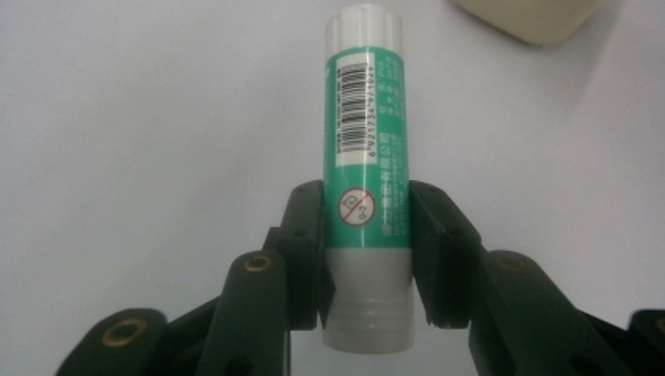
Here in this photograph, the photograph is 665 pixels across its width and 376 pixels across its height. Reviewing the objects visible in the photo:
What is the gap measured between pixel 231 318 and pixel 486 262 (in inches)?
1.85

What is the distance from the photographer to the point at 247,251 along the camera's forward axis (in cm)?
16.2

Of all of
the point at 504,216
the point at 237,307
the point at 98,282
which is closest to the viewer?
the point at 237,307

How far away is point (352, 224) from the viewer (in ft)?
0.257

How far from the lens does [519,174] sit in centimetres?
18.3

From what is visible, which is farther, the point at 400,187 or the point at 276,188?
the point at 276,188

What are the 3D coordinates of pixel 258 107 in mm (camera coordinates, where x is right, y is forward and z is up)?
(-41, 186, 44)

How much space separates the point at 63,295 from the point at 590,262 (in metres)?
0.252

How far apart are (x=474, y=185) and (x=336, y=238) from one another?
0.125 meters

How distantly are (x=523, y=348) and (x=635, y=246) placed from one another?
7.07 inches

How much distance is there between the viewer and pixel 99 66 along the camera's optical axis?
18.9 cm

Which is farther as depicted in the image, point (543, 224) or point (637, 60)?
point (637, 60)

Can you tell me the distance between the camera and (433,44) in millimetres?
207

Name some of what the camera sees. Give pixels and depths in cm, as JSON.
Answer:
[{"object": "green-labelled white glue stick", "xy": [366, 180], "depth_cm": 7.9}]

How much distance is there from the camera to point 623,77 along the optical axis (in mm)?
208

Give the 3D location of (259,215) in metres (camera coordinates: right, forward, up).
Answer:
(-0.036, 0.167, -0.013)

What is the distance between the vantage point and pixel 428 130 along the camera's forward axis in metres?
0.188

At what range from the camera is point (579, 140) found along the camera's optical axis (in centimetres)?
19.2
